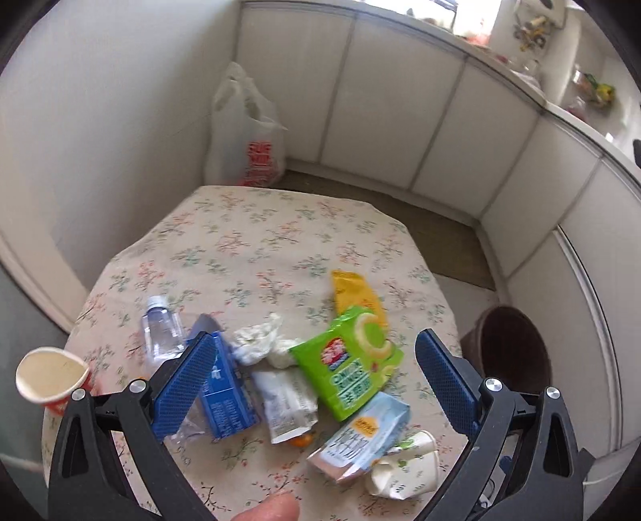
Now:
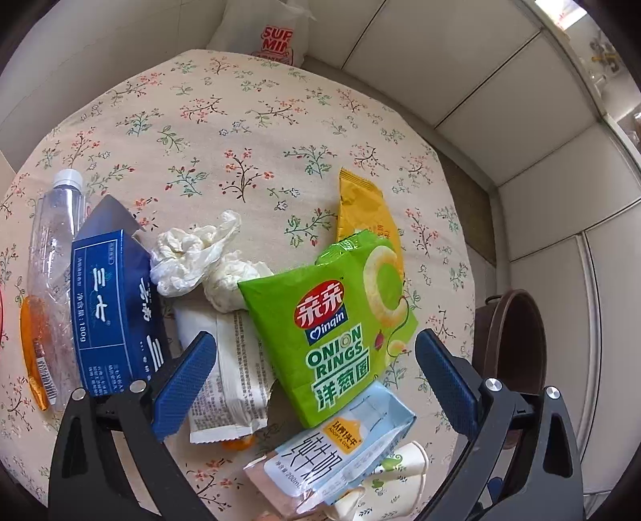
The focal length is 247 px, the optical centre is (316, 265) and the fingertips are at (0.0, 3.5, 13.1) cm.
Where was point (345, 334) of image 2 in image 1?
[350, 364]
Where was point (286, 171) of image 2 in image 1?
[298, 279]
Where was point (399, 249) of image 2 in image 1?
[381, 311]
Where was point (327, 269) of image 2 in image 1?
[333, 333]
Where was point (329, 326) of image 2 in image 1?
[340, 361]
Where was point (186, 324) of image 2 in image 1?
[261, 378]
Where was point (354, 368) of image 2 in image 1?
[361, 383]
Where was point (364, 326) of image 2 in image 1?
[362, 359]
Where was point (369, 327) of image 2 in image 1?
[365, 359]
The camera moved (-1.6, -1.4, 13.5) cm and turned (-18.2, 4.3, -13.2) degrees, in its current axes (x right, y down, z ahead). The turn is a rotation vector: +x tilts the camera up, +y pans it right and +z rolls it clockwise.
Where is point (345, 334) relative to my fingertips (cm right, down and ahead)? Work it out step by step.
In image 1: (350, 364)
Lens distortion: too large to triangulate
Estimated depth ≈ 14.7 cm
Right of the camera = (x − centre x) × depth / focal length = (345 − 316) × 14.7 / 247 = 1.7 cm
Down from the camera = (y − centre y) × depth / focal length = (334 − 265) × 14.7 / 247 = 4.1 cm
From the fingertips = (right, down, depth) − fingertips = (1.7, 4.1, 14.7) − (0.0, 3.5, 13.1) = (1.7, 0.6, 1.6) cm
If I closed now, would that point be between the fingertips? maybe
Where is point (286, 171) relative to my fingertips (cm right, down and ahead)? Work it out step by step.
In image 1: (298, 279)
Lens distortion: too large to triangulate
Estimated depth ≈ 22.9 cm
Right of the camera ≈ -2.9 cm
Down from the camera ≈ -9.2 cm
From the fingertips = (right, down, depth) − fingertips = (-2.9, -9.2, 22.9) − (0.0, 3.5, 13.1) = (-2.9, -12.7, 9.8) cm
If I closed now, would that point be between the fingertips? no
